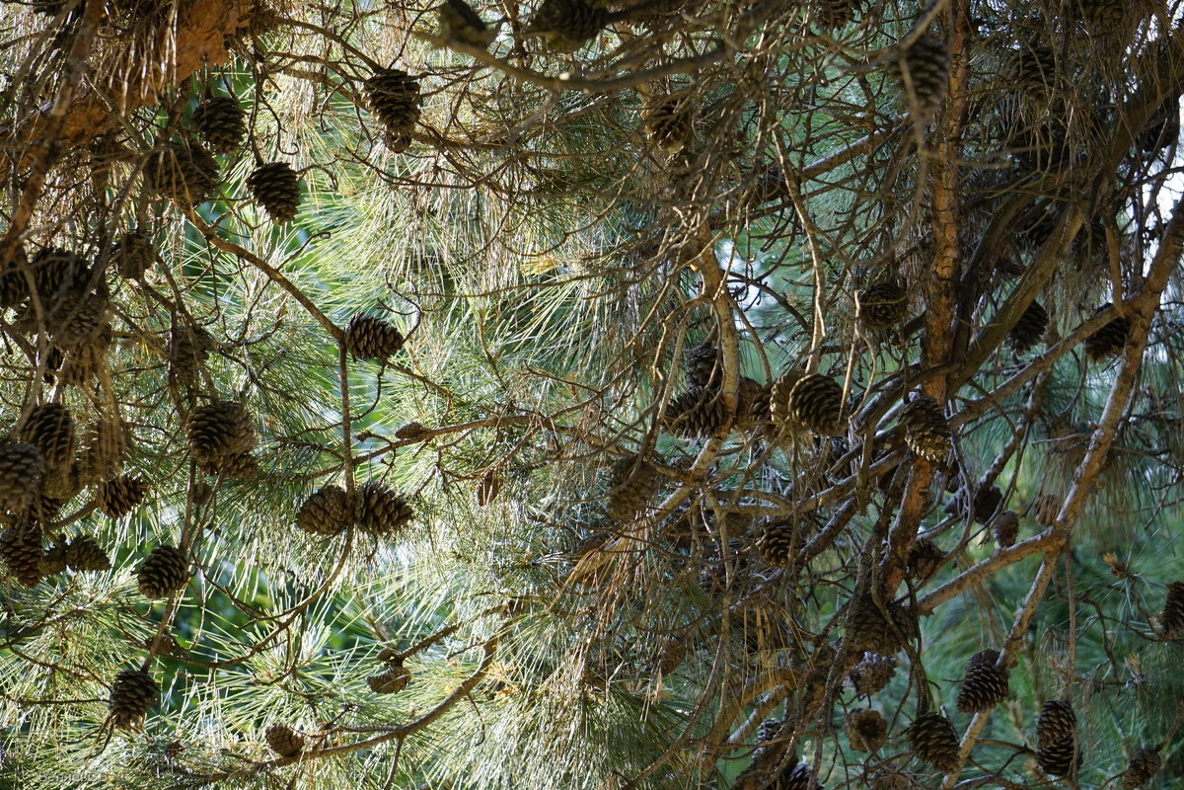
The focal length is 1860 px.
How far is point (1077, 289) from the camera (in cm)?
232.4
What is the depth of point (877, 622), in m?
1.977
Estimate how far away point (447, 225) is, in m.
2.419
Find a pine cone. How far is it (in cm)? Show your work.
Location: (395, 106)
Opposite edges: (387, 69), (404, 150)
Size in pixels = √((404 − 387)² + (150 − 69)²) = 83 px
Physical size ≈ 8.3 cm
Distance = focal length × physical size / size in pixels = 1860 × 8.3 / 83 = 186.0 cm
